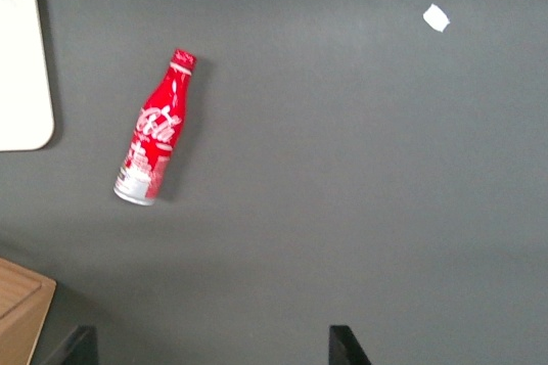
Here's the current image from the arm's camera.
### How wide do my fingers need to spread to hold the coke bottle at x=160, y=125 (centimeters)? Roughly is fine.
5

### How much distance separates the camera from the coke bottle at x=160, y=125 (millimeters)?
454

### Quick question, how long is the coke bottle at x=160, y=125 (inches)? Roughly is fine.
7

